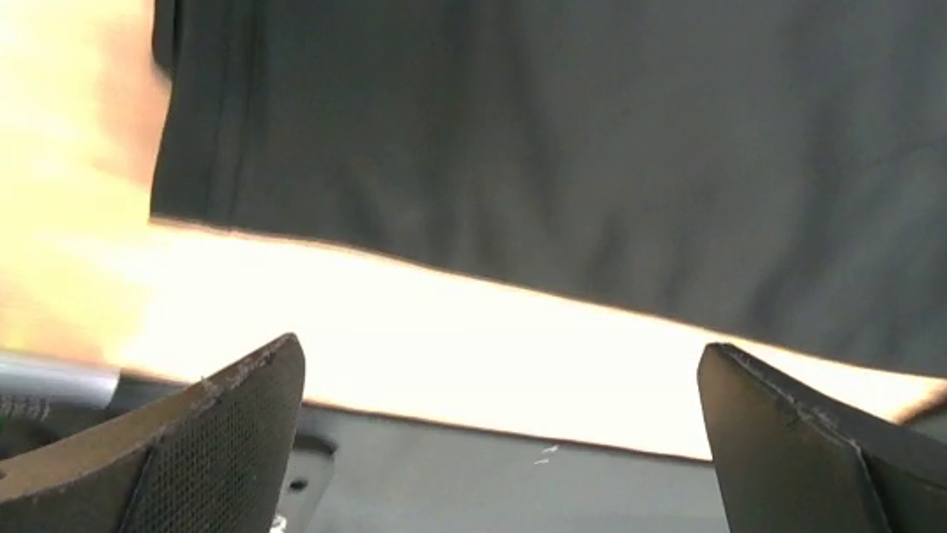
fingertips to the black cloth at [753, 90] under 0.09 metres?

No.

